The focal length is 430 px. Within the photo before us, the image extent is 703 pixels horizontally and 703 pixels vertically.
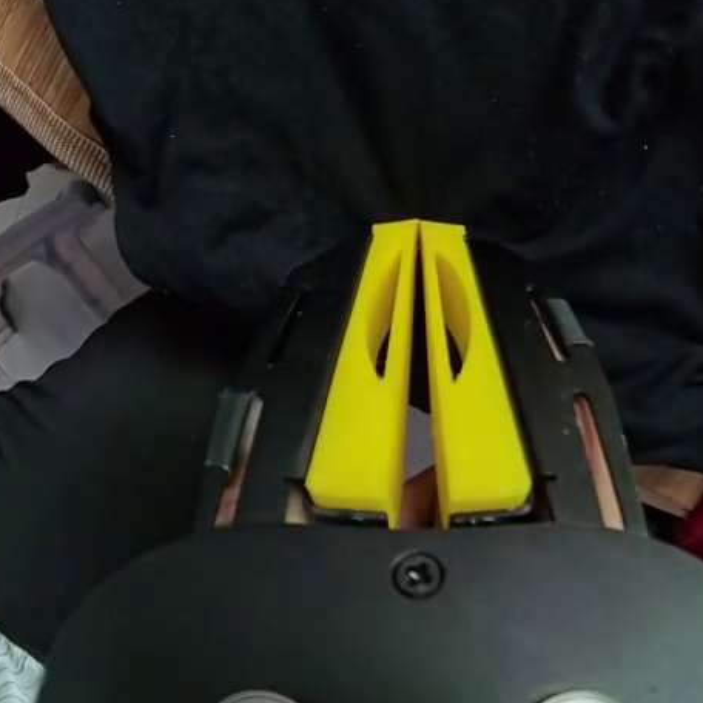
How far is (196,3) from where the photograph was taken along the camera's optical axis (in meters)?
0.126

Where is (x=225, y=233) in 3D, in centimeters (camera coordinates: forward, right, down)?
(16.6, -5.2, -4.5)

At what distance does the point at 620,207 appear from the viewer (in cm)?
16.5

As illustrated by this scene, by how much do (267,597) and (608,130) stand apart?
0.198 meters

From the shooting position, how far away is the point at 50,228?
2.188ft

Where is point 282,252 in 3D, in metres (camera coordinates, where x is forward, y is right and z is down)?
(0.174, -0.029, -0.040)

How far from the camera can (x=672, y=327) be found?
192 millimetres

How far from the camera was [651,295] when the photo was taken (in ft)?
0.598

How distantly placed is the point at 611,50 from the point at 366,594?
0.684ft

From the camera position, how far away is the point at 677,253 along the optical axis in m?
0.174

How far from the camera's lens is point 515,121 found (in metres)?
0.153

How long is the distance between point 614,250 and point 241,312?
0.570 feet

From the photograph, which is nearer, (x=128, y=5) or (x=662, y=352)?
(x=128, y=5)

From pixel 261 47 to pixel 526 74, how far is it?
0.111m

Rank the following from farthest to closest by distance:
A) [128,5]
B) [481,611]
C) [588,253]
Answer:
[588,253] > [128,5] > [481,611]

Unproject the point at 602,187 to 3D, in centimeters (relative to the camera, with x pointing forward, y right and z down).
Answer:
(16.2, 11.3, -7.1)

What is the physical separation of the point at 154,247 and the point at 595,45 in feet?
0.679

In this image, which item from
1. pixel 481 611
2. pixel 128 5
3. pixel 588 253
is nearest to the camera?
pixel 481 611

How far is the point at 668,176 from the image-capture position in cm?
15.6

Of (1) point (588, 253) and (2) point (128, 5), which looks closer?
(2) point (128, 5)

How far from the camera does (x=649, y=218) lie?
167 millimetres

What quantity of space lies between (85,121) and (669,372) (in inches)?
12.88
